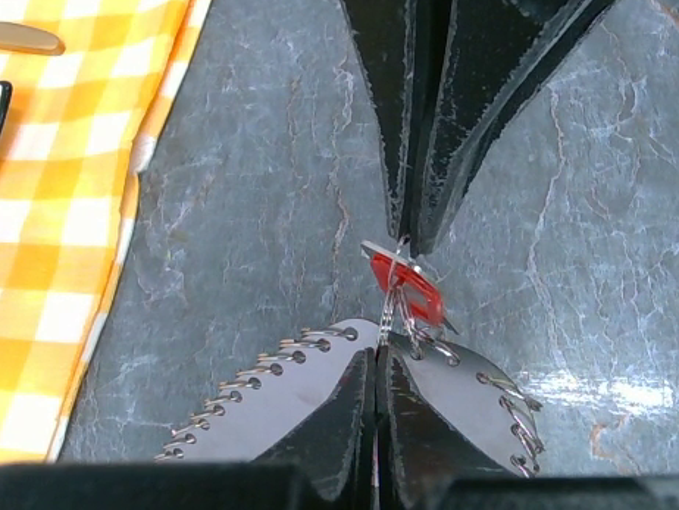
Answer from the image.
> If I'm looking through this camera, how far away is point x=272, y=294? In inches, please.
Approximately 10.9 in.
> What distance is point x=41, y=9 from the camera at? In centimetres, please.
Point x=41, y=9 sits about 37.9 cm away.
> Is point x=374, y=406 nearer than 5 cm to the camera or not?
Nope
